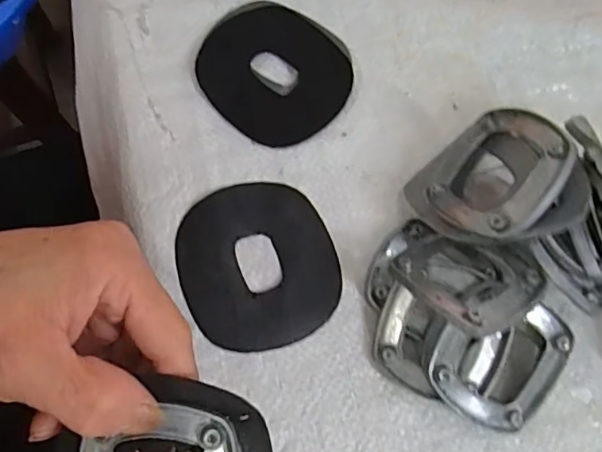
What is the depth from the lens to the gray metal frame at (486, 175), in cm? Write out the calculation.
Opposite edges: (404, 188), (591, 188)
Physical span across the view: about 8.9 cm
Span in the image = 591 - 404 = 187 px
Focal length: about 560 px
Depth = focal length * physical span / span in the image = 560 * 8.9 / 187 = 26.7 cm
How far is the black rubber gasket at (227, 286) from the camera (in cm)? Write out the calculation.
Opposite edges: (258, 182), (258, 352)
Physical span across the view: about 8.4 cm
Span in the image = 352 - 182 = 170 px
Depth = focal length * physical span / span in the image = 560 * 8.4 / 170 = 27.7 cm
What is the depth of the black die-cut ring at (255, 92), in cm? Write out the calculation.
Opposite edges: (218, 21), (332, 121)
Physical span across the view: about 8.5 cm
Span in the image = sqrt((332 - 218)^2 + (121 - 21)^2) = 152 px
Depth = focal length * physical span / span in the image = 560 * 8.5 / 152 = 31.3 cm
